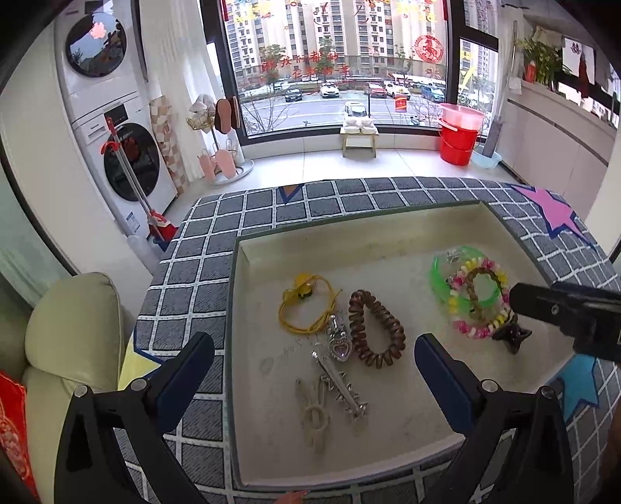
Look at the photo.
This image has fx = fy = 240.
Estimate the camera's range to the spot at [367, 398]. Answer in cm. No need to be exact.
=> 14 cm
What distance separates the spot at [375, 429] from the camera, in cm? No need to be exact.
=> 13 cm
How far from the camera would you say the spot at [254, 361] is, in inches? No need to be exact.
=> 7 in
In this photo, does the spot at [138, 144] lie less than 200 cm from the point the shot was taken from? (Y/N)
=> Y
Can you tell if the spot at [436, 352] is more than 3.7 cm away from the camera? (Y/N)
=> Y
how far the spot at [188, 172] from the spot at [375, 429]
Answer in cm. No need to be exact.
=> 196 cm
